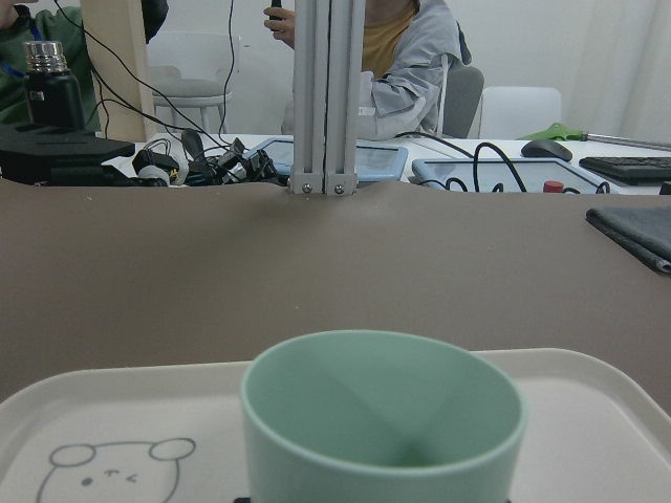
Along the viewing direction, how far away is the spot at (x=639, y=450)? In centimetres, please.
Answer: Roughly 22.3 centimetres from the viewpoint.
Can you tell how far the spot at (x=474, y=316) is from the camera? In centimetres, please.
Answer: It's about 31.7 centimetres away.
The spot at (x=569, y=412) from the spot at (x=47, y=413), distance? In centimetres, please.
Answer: About 25.1 centimetres apart.
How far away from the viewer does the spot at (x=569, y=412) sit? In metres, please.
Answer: Around 0.243 metres.
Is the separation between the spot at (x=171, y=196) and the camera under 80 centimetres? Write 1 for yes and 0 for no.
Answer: 1
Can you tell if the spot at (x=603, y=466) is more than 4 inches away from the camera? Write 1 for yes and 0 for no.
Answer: 1
